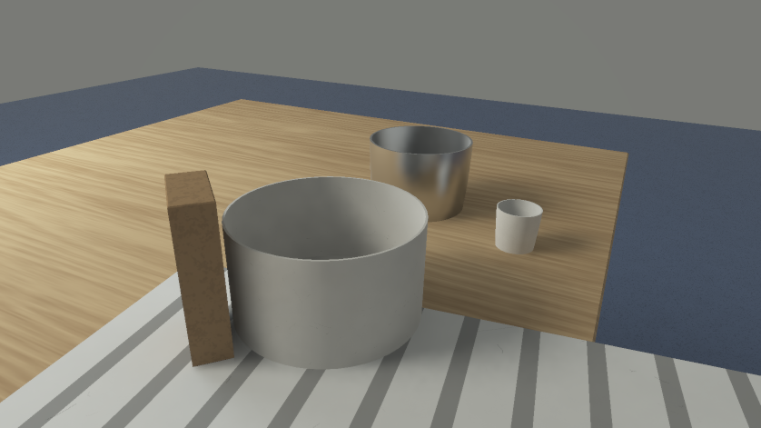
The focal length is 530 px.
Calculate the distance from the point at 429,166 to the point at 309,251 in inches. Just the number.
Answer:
6.1
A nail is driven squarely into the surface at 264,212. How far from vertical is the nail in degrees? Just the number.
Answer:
90
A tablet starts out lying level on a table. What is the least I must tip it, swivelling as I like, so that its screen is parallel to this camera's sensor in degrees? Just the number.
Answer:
66
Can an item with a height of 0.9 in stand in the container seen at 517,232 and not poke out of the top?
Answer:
yes
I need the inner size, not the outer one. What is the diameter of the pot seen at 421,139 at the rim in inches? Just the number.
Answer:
4.3
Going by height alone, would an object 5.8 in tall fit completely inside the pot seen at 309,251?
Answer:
no
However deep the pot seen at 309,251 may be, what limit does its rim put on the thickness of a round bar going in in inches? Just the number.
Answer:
5.7
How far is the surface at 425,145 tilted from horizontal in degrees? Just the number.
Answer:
88
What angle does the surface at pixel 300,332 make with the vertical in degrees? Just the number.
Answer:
0
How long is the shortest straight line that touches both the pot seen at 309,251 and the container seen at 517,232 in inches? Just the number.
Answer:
4.4
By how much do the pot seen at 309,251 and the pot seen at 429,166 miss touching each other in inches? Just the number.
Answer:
4.0
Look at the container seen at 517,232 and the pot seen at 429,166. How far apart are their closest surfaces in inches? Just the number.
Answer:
2.3
